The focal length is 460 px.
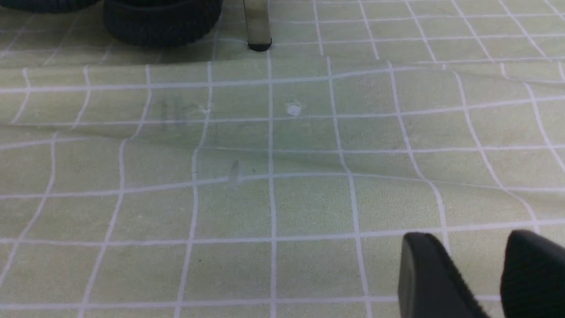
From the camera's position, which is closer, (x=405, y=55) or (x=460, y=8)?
(x=405, y=55)

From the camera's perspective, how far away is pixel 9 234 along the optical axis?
278mm

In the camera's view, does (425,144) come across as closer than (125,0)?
Yes

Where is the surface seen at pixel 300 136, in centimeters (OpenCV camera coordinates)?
(1.3, -1.6, 32.6)

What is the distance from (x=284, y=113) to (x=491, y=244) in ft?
0.56

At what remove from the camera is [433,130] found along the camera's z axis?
32.3 cm

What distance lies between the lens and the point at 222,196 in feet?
0.94

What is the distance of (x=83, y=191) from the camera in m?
0.30

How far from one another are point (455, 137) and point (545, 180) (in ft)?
0.20

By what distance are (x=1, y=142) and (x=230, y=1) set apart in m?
0.27

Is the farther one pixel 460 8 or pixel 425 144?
pixel 460 8

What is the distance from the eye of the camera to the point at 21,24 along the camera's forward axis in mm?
493

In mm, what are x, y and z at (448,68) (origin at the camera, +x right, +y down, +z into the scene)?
(142, -77, 390)

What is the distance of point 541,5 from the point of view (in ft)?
1.50

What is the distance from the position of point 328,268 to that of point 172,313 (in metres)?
0.08

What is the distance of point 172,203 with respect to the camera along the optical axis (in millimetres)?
286

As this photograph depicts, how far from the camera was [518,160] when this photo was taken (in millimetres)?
296

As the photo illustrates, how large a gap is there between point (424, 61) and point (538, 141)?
0.422 ft

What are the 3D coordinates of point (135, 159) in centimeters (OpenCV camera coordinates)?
(-10.2, 0.0, 31.8)

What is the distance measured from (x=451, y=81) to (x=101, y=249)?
0.922ft

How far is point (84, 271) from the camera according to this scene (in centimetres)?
25.4

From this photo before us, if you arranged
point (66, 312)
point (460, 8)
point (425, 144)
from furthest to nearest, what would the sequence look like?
point (460, 8) → point (425, 144) → point (66, 312)

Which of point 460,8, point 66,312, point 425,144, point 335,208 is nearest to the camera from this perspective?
point 66,312
